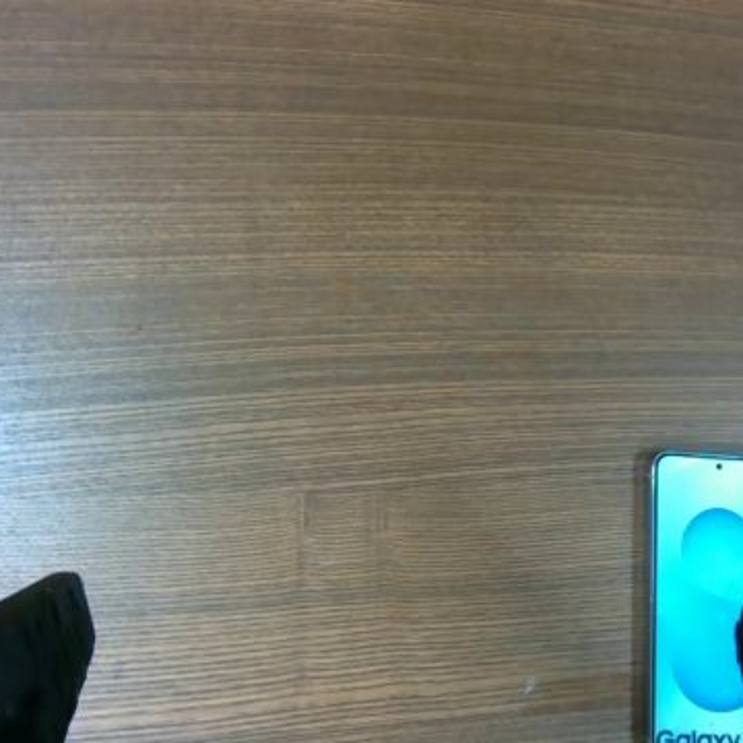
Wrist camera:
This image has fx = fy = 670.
Euclidean distance, fingertips → the phone @ column 715, row 492? Report lengths in m.
=> 0.280 meters
